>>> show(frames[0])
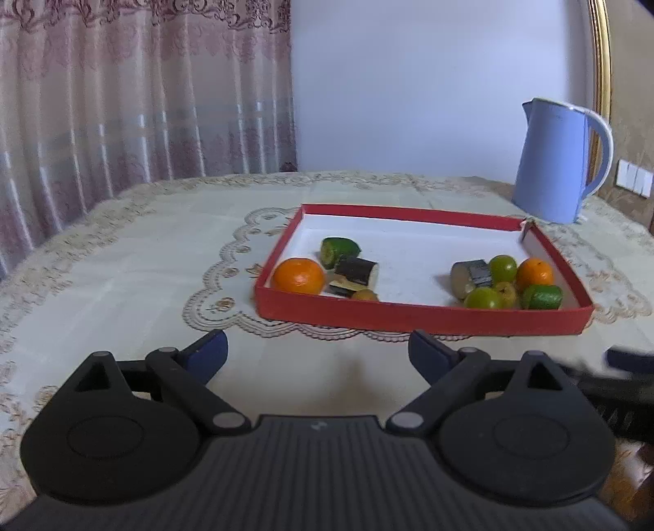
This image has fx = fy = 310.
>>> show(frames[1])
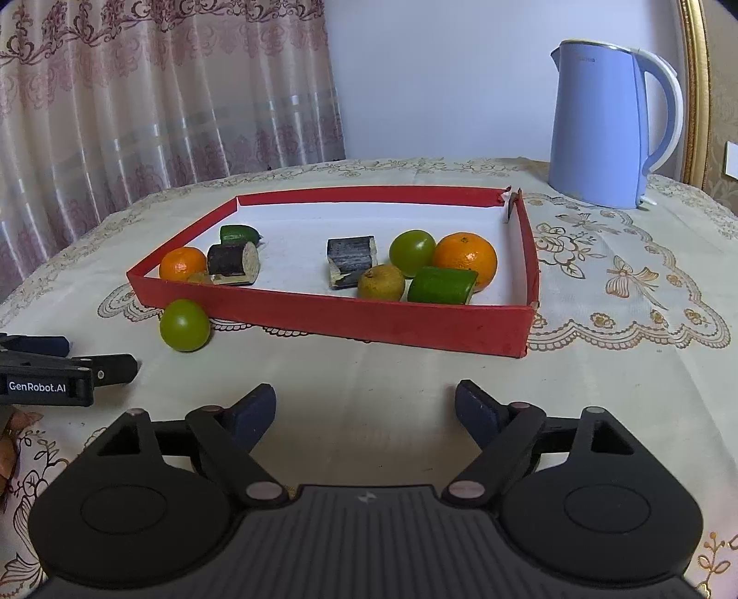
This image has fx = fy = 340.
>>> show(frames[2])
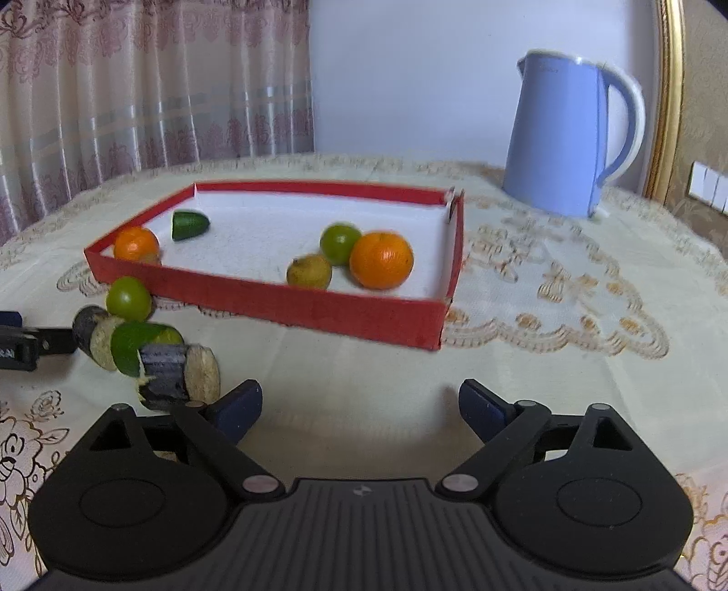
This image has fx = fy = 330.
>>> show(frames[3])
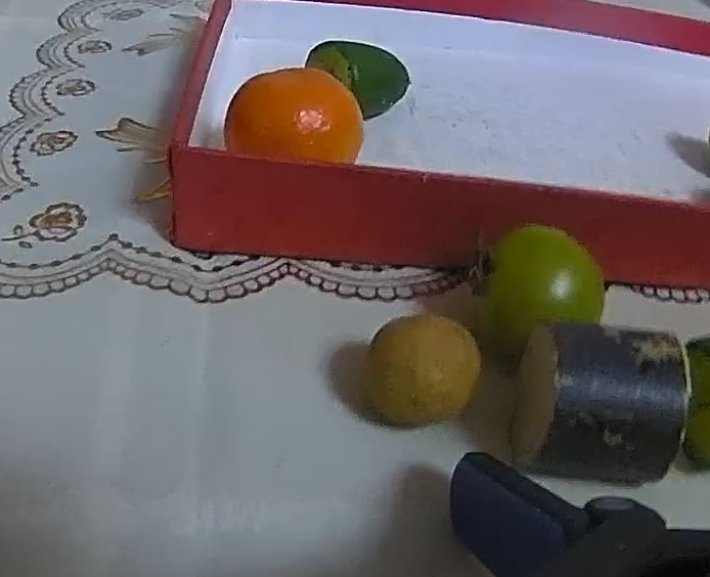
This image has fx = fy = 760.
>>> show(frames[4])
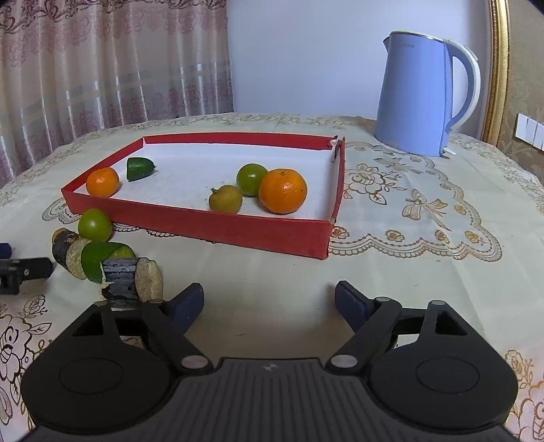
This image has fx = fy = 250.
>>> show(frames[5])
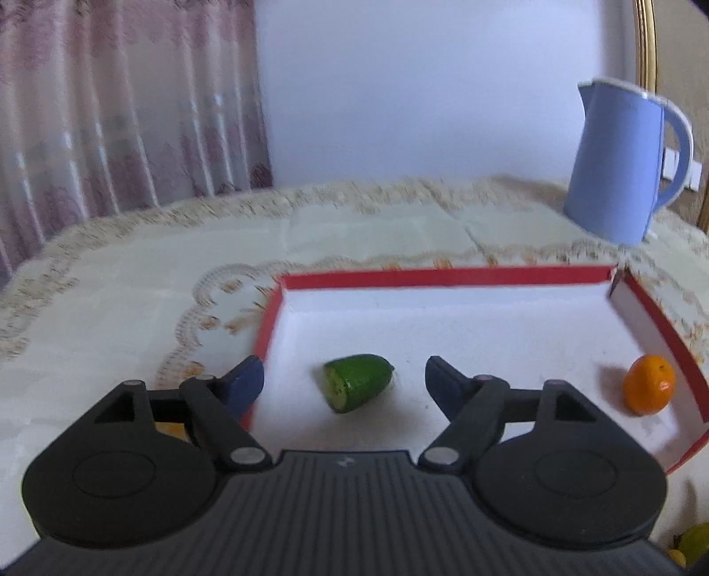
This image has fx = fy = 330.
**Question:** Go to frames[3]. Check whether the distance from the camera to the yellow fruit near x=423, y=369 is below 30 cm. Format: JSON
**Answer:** {"estimate": true}

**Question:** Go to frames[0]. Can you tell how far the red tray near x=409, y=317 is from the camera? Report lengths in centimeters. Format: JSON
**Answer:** {"estimate_cm": 22.0}

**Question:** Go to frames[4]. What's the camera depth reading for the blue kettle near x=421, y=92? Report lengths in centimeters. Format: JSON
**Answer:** {"estimate_cm": 33.4}

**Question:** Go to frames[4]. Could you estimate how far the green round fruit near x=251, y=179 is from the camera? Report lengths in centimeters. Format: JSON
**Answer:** {"estimate_cm": 24.1}

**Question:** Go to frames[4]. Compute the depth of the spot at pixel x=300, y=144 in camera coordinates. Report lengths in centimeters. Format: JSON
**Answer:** {"estimate_cm": 32.3}

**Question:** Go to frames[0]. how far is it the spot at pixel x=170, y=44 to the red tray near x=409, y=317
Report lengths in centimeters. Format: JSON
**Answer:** {"estimate_cm": 102.8}

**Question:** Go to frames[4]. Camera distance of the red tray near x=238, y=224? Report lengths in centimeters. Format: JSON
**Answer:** {"estimate_cm": 18.3}

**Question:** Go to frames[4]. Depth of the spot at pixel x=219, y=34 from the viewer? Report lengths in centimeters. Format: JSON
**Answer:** {"estimate_cm": 103.7}

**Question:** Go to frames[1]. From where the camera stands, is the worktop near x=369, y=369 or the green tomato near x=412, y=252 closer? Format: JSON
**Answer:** {"estimate": "worktop"}

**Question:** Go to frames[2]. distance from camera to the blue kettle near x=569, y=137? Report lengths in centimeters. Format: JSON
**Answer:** {"estimate_cm": 34.1}

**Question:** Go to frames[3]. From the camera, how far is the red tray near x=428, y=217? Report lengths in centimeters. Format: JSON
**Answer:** {"estimate_cm": 20.9}

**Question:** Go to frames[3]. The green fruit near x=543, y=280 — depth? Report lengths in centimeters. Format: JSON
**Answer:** {"estimate_cm": 18.2}

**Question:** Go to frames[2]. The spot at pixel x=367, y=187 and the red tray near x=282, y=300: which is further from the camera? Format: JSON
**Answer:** {"estimate": "spot at pixel x=367, y=187"}

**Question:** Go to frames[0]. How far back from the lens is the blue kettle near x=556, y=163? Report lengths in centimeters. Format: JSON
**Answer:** {"estimate_cm": 40.8}

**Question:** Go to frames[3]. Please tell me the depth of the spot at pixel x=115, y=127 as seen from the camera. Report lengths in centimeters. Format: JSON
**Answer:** {"estimate_cm": 27.4}

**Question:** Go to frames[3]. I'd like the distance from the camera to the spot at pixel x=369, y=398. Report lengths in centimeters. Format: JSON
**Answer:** {"estimate_cm": 17.3}

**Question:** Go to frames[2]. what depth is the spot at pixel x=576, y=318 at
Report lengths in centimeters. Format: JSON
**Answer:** {"estimate_cm": 21.2}

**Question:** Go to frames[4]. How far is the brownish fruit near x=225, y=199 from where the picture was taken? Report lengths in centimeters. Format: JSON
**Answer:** {"estimate_cm": 21.4}

